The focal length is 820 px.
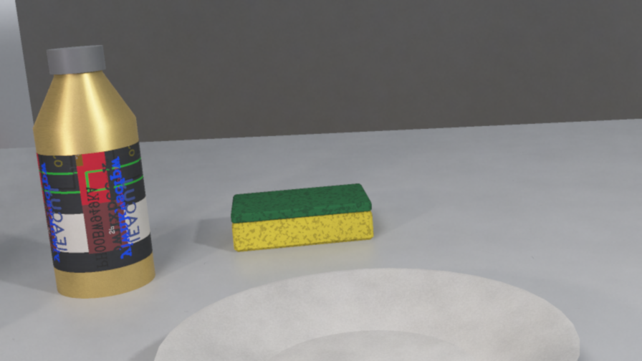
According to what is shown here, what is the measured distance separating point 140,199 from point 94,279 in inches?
1.99

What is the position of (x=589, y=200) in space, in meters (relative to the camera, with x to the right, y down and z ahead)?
(0.188, 0.014, 0.576)

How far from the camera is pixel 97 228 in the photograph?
0.45 meters

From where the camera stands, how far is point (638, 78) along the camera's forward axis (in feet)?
9.06

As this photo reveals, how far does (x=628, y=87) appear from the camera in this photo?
2788 mm

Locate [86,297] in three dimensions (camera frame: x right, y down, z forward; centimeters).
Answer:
(-12.9, 6.5, 45.4)

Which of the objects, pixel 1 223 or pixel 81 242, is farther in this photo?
pixel 1 223

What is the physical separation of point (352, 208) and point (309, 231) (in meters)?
0.03

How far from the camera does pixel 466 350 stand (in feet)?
1.13

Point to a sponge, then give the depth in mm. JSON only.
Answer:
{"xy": [301, 217], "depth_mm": 516}

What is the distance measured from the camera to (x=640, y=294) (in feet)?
1.31

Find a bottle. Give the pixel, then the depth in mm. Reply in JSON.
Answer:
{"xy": [92, 180], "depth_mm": 441}

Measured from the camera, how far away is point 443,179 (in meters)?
0.68

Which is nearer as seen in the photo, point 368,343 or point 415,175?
point 368,343

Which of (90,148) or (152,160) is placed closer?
(90,148)

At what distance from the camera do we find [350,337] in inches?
14.38

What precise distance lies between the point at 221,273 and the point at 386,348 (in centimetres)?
15.6

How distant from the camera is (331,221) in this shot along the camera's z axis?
51.7 cm

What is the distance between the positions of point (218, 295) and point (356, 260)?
0.288 feet
